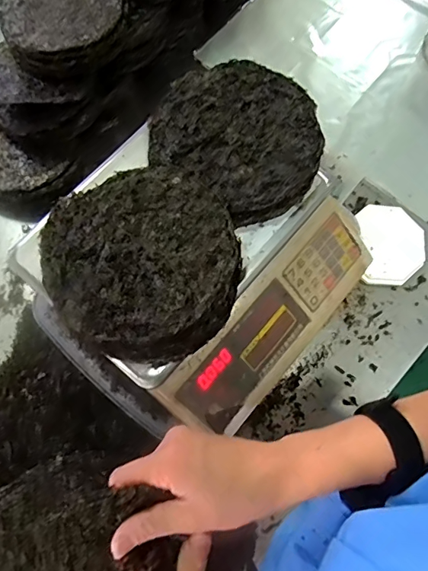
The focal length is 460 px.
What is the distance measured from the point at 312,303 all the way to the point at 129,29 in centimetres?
57.5

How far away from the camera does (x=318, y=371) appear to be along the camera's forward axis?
743mm

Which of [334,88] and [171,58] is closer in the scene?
[334,88]

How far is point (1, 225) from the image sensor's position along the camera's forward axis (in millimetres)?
842

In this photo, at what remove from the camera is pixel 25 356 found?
75.5cm

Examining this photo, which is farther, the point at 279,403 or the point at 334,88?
the point at 334,88

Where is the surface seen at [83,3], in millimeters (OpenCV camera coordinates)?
(-214, -463, 749)

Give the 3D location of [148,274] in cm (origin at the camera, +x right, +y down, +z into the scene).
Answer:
(-6.6, -1.1, 46.4)

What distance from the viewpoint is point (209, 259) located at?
47.4cm

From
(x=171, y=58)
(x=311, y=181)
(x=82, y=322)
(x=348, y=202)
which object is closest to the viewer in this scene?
(x=82, y=322)

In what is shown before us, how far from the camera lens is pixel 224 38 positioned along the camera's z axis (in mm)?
1020

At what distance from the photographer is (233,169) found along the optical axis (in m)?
0.523

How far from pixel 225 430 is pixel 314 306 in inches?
7.28

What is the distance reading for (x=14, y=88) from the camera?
74.6 cm

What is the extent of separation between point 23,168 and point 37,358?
1.089 feet

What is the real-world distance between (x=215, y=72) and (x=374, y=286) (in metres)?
0.440

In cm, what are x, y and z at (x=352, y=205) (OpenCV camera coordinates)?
(24.8, -14.3, 82.0)

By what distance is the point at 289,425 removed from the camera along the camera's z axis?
717 millimetres

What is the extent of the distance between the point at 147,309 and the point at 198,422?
15.3cm

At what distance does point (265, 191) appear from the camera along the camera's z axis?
1.679ft

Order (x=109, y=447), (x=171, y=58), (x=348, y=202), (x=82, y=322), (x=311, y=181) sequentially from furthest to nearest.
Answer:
1. (x=171, y=58)
2. (x=348, y=202)
3. (x=109, y=447)
4. (x=311, y=181)
5. (x=82, y=322)

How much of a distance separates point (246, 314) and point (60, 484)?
0.264 metres

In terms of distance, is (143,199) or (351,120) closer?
(143,199)
